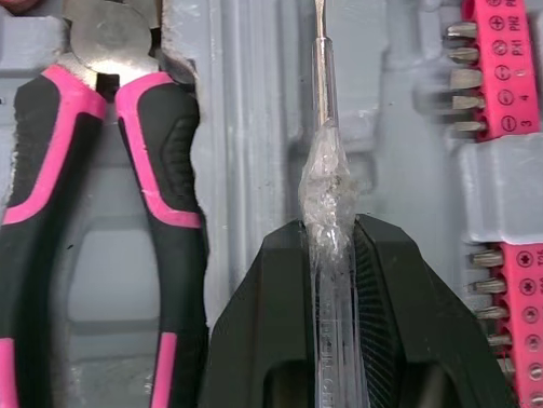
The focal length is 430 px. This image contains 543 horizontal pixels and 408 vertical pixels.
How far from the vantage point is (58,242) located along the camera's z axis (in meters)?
0.12

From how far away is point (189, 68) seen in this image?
11.9cm

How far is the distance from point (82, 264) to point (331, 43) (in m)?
0.09

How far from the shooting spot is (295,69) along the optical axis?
0.12 metres

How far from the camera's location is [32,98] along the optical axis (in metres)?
0.12

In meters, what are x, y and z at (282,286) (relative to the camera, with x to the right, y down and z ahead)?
(0.002, 0.014, 0.071)

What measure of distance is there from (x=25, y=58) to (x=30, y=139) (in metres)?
0.03

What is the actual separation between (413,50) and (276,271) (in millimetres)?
85

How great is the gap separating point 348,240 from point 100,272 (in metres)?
0.07

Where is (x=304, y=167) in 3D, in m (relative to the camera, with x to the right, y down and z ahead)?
(0.009, -0.009, 0.110)

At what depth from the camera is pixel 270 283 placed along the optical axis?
0.07m

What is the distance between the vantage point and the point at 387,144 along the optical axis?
11.8 cm

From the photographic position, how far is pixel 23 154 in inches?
4.52

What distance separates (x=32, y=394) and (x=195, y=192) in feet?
0.21

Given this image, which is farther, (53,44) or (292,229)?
(53,44)

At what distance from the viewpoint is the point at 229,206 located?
11.2cm

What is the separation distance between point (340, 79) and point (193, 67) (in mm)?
41

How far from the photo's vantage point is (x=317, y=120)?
0.374ft

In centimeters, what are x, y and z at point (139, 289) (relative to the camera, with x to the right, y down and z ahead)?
(-3.5, 2.3, 11.5)
